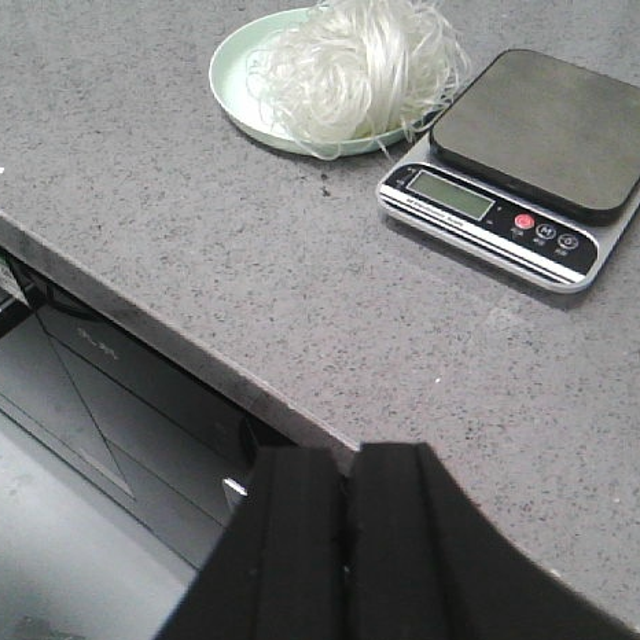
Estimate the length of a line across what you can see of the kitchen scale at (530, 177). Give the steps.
Actual size: about 14.1 cm
Edge pixels: (440, 115), (636, 208)
Apparent size = sqrt((636 - 440)^2 + (208 - 115)^2) = 217 px
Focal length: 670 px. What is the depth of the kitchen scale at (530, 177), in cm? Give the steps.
Distance = focal length * actual size / apparent size = 670 * 14.1 / 217 = 43.5 cm
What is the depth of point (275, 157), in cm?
49.3
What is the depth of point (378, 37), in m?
0.459
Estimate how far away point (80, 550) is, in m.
1.189
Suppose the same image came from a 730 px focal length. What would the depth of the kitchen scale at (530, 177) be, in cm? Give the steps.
Distance = focal length * actual size / apparent size = 730 * 14.1 / 217 = 47.4 cm
